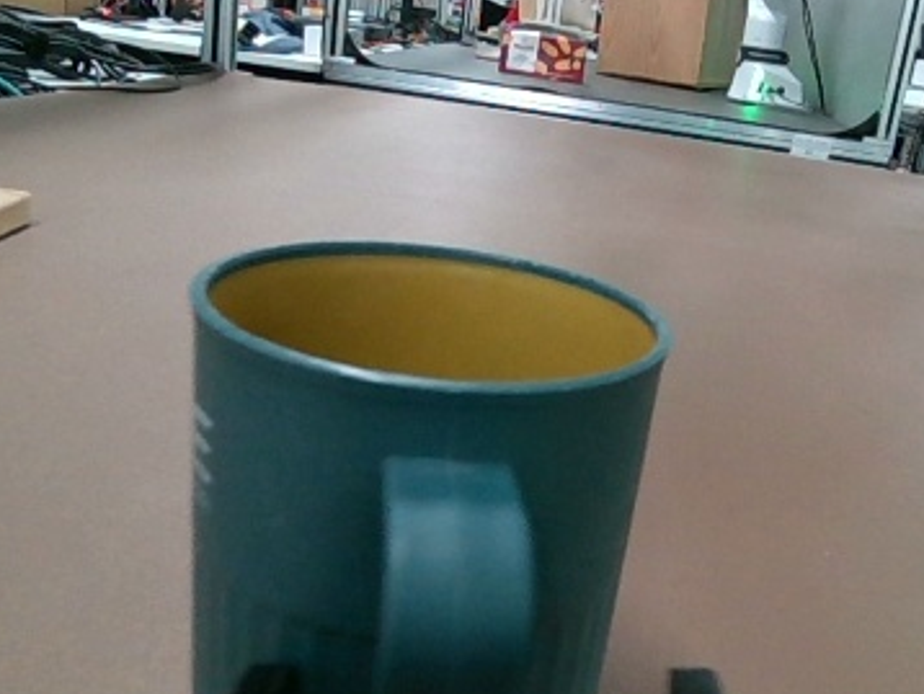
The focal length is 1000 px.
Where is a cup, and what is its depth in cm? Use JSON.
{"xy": [424, 416], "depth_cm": 12.9}
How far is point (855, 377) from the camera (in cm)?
48.3
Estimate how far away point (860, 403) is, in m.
0.445
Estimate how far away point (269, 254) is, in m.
0.184
